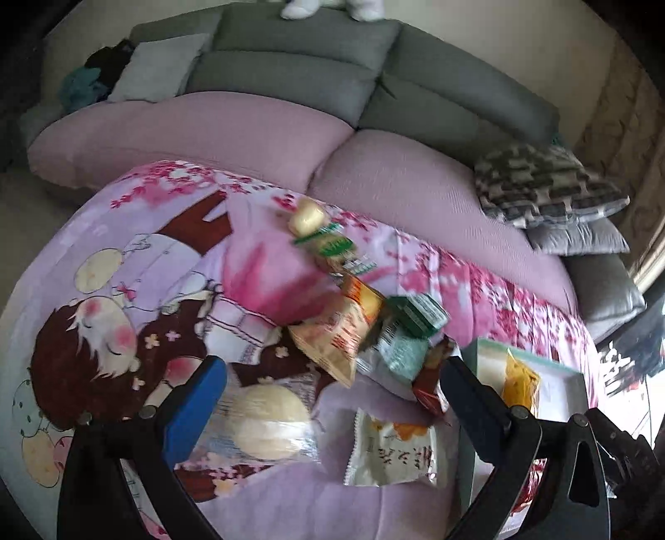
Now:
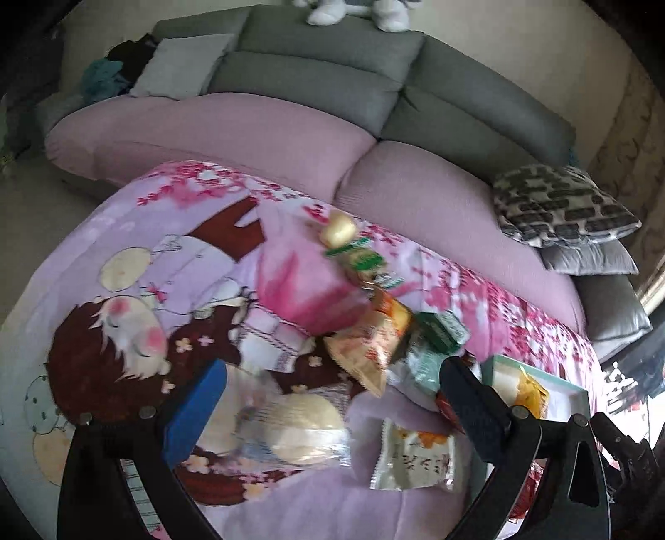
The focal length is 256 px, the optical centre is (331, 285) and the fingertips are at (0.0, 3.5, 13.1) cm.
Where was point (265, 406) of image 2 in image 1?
[225, 399]
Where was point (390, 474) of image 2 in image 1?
[365, 469]
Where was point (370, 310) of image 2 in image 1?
[339, 296]
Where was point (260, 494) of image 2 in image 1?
[230, 490]
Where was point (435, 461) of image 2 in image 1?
[415, 454]
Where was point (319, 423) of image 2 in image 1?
[281, 416]
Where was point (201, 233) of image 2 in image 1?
[170, 230]
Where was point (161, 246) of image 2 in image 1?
[132, 245]
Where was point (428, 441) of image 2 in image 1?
[405, 433]
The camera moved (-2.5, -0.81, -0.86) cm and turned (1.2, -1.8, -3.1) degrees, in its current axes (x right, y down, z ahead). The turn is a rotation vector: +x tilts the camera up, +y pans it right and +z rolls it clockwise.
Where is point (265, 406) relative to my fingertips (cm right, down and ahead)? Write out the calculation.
Same point in image 1: (225, 399)
Lens distortion: too large to triangulate
Estimated depth ≈ 16.3 cm
Right of the camera ≈ -4.7 cm
Down from the camera ≈ 8.6 cm
From the fingertips = (right, down, depth) - fingertips = (-4.7, 8.6, 16.3) - (0.0, 3.5, 13.1) = (-4.7, 5.1, 3.2) cm
Would closing now pinch that exact spot? no
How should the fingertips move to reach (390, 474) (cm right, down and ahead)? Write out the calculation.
Same point in image 1: (365, 469)
Lens distortion: too large to triangulate
Estimated depth ≈ 16.5 cm
Right of the camera ≈ 4.9 cm
Down from the camera ≈ 15.7 cm
From the fingertips = (right, down, depth) - fingertips = (4.9, 15.7, 16.5) - (0.0, 3.5, 13.1) = (4.9, 12.2, 3.4) cm
Would closing now pinch that exact spot? no
